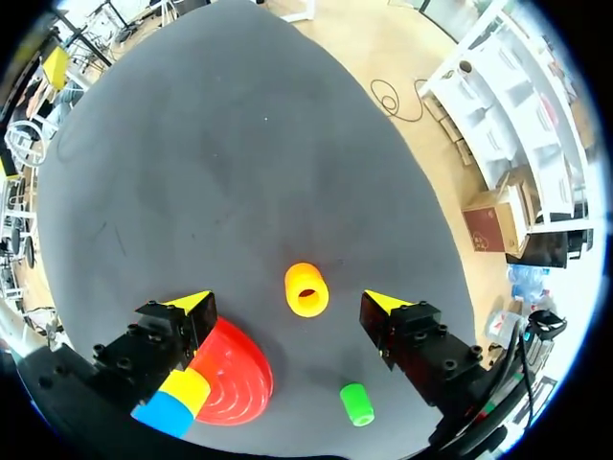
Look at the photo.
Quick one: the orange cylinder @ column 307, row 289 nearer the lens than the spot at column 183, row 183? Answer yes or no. yes
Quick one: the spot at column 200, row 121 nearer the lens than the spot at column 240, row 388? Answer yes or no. no
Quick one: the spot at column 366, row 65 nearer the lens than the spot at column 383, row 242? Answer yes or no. no
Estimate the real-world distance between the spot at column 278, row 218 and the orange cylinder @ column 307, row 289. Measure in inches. 2.8 in or so.
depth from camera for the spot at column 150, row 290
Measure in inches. I'd say 6.7 in.
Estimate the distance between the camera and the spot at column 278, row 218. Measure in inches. Approximately 7.0 in.
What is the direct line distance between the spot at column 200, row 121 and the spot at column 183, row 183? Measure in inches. My estimate is 2.8 in.
